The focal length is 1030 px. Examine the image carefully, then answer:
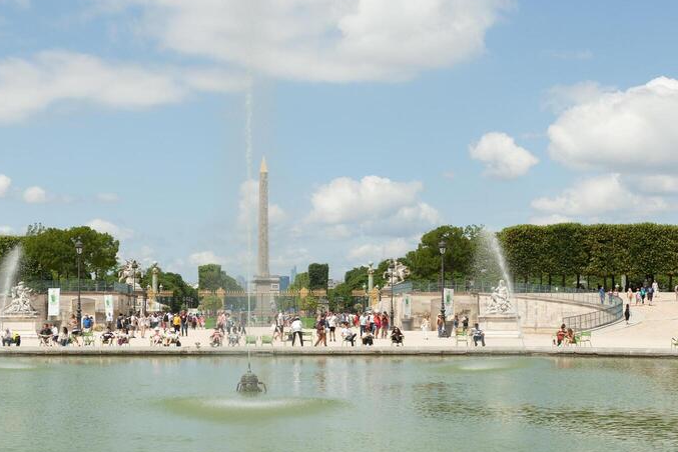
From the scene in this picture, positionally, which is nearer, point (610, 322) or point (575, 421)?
point (575, 421)

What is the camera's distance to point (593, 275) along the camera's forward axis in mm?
66106

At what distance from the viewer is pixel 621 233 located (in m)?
64.6

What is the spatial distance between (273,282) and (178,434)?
40279mm

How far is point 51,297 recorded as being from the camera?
134 feet

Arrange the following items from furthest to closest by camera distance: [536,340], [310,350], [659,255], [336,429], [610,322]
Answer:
1. [659,255]
2. [610,322]
3. [536,340]
4. [310,350]
5. [336,429]

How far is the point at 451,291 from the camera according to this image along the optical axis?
64.4 metres

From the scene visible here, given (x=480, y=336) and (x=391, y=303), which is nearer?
(x=480, y=336)

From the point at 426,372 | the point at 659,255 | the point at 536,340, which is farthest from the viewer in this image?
the point at 659,255

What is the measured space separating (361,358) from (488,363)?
416 cm

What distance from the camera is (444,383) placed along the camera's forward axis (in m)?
24.4

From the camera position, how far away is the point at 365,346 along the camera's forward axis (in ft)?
119

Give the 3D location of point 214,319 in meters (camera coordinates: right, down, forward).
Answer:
(-7.99, 6.03, 65.70)

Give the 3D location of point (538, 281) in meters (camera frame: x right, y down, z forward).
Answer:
(13.25, 3.75, 69.75)

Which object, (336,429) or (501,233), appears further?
(501,233)

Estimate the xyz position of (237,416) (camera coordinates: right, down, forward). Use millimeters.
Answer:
(-1771, 3340, 17867)

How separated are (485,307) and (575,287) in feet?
88.9

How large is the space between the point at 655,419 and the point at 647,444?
117 inches

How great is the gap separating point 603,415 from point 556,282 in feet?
183

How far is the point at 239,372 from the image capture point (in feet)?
89.8

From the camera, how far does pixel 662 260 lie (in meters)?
64.2

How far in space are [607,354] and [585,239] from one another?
110ft

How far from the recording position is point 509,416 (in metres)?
18.1
